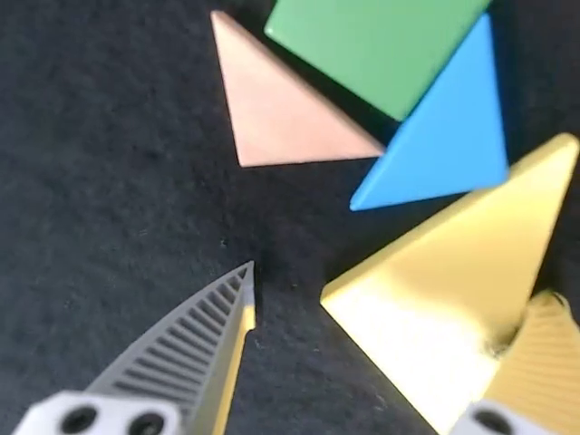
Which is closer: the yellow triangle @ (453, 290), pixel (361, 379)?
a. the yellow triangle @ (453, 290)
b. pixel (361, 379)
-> a.
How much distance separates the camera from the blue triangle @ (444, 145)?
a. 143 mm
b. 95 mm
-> b.
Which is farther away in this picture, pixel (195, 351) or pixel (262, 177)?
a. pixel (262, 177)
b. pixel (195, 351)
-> a.
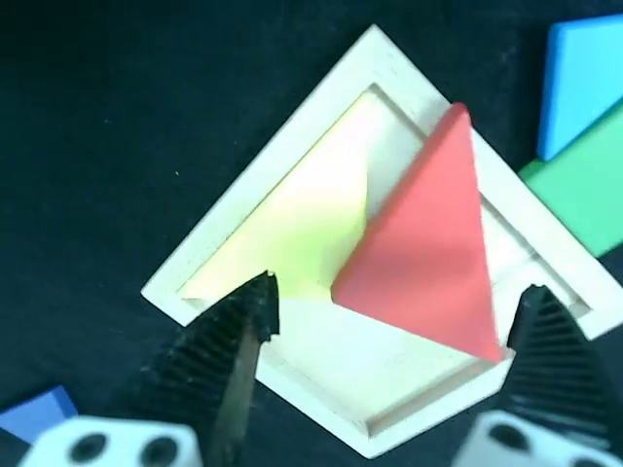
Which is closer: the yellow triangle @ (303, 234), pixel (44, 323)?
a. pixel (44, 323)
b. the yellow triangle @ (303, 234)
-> b.
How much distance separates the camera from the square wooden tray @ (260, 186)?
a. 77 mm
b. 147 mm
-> b.
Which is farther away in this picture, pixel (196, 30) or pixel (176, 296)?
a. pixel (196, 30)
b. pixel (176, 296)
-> b.
